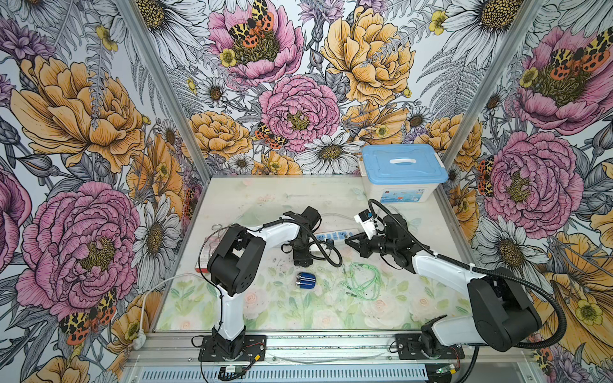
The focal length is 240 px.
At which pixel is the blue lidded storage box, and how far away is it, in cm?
(390, 173), 101.6 cm
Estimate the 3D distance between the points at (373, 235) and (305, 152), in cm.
56.3
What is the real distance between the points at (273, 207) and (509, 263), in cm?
92.5
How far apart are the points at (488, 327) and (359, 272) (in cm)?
49.6
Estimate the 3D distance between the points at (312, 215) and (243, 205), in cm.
45.4
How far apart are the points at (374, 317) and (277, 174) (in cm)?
80.1
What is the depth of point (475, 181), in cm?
100.5
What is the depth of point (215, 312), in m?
0.826
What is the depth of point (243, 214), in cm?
109.5
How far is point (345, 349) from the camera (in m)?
0.772
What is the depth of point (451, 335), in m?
0.589
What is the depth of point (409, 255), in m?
0.644
